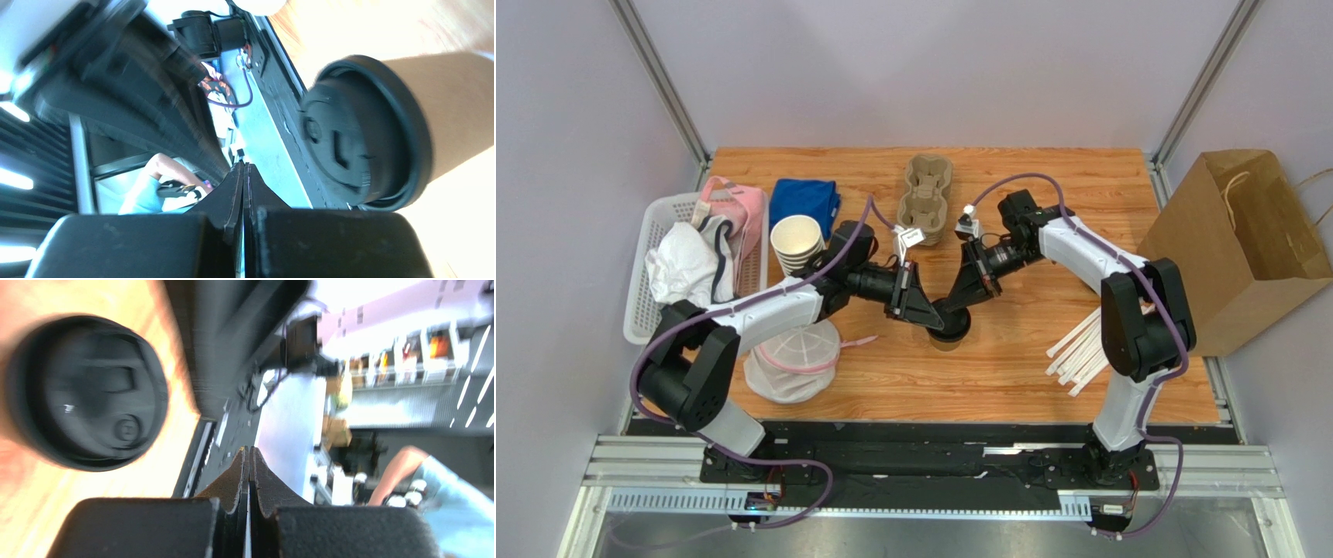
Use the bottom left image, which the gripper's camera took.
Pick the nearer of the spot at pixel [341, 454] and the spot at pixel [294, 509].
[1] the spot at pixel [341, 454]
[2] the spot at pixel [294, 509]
[2]
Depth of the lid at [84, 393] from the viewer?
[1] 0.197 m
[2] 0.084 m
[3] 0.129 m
[3]
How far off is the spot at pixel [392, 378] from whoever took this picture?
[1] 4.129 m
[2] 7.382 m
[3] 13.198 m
[1]
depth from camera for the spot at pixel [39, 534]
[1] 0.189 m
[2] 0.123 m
[1]
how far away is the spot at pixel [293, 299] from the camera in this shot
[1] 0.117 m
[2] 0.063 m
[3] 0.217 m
[1]
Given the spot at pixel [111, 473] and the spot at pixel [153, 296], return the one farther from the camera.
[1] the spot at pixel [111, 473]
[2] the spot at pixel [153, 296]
[2]
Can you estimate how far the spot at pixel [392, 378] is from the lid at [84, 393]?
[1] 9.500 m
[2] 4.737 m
[2]
